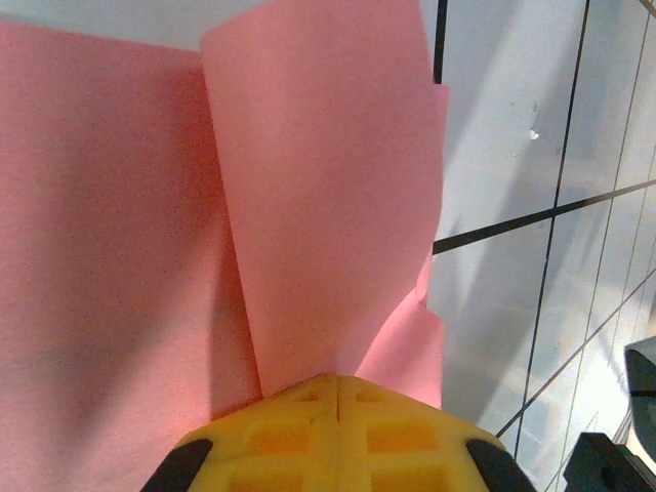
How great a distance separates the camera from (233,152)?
0.06m

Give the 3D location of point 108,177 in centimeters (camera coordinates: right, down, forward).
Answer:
(-2.9, -0.9, 5.4)

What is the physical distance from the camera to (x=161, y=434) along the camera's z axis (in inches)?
2.64

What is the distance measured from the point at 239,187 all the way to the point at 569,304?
22.1 centimetres

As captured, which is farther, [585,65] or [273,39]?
[585,65]

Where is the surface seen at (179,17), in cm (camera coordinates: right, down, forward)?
(-2.0, -3.2, 5.6)

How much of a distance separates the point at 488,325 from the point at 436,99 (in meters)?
0.09

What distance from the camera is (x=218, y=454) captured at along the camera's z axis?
0.199ft

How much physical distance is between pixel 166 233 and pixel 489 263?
0.11 meters

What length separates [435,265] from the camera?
0.12m

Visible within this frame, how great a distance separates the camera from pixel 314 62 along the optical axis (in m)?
0.07

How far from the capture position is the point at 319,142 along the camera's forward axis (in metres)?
0.07

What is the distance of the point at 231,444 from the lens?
0.208 feet

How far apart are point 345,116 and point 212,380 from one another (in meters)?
0.06

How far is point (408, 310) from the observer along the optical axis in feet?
0.35

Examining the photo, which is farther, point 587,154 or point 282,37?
point 587,154

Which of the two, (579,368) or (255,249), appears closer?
(255,249)
